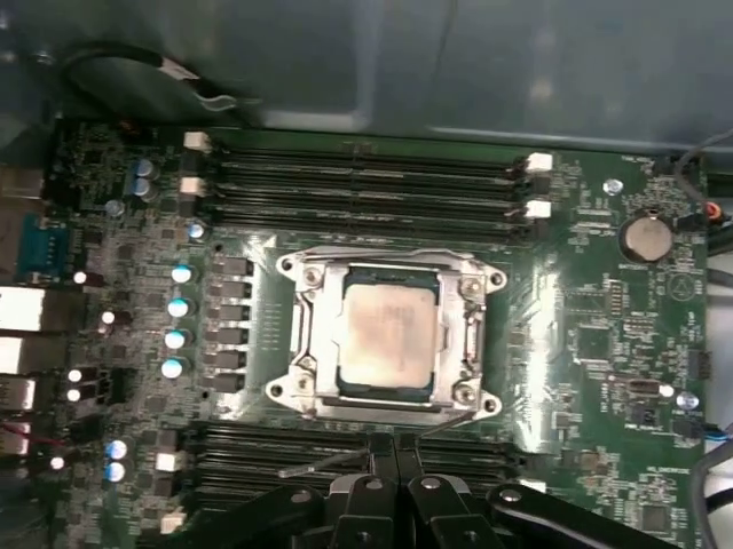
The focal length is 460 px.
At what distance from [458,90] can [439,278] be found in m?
0.076

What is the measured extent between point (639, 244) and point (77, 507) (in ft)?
0.896

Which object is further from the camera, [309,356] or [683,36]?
[309,356]

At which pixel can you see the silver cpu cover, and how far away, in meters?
[324, 343], 0.196 meters

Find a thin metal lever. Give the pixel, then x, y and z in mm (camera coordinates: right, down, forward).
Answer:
(320, 462), at (-19, 78, 193)

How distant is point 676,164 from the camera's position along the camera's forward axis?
19.2 centimetres

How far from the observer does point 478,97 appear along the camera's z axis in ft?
0.569

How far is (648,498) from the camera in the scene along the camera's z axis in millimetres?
196

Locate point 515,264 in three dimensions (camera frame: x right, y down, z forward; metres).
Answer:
(0.069, -0.007, 0.205)

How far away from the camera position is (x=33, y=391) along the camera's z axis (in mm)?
186

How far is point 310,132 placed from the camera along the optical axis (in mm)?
211

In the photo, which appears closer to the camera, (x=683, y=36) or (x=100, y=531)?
(x=683, y=36)

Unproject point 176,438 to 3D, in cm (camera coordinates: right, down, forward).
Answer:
(-7.5, 6.4, 18.2)

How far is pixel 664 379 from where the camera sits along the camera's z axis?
0.657ft

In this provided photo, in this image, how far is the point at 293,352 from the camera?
198 millimetres

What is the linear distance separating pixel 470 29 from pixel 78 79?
145mm

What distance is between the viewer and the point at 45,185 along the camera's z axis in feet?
0.609

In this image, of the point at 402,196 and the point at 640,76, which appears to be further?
the point at 402,196

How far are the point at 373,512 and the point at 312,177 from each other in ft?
0.488
